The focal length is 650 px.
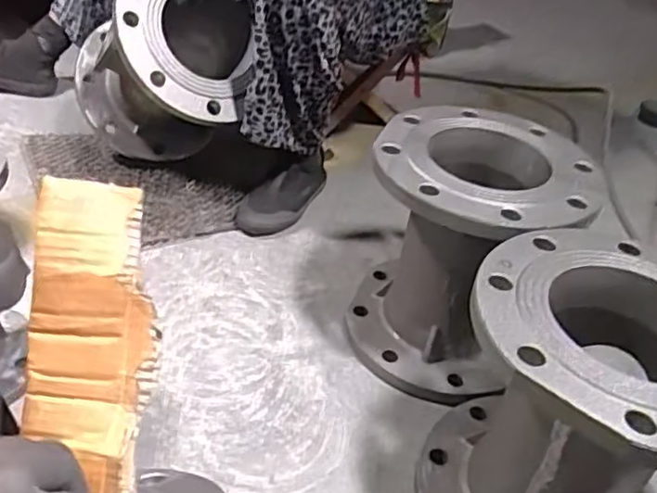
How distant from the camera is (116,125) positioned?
1229mm

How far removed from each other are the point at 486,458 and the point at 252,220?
55.5 centimetres

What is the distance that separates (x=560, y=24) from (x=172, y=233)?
98.9 centimetres

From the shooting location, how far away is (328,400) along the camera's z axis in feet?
2.774

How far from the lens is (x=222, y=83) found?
3.336ft

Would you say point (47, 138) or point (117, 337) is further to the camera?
point (47, 138)

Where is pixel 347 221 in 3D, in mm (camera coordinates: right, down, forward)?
(33, -43, 1145)

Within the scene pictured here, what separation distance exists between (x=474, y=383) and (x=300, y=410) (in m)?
0.229

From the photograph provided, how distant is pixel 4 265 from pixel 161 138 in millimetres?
524

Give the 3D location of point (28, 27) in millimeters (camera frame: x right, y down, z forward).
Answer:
(-665, -486, 1450)

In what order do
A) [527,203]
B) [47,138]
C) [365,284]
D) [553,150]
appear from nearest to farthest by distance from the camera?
[527,203]
[553,150]
[365,284]
[47,138]

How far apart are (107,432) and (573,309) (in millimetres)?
451

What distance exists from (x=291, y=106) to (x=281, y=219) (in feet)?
0.642

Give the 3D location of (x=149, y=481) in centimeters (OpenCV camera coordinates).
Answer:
(-12.3, 16.2, 45.2)

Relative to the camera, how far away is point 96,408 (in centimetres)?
39.3

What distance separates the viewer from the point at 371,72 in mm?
1297

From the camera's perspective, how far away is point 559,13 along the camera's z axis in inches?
57.60

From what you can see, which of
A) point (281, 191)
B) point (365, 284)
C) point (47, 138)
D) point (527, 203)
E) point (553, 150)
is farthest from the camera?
point (47, 138)

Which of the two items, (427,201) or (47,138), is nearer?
(427,201)

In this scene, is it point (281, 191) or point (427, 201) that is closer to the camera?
point (427, 201)

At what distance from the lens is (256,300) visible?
0.992 m

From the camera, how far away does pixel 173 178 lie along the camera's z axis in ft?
4.074

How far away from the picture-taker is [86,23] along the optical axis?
4.608 ft
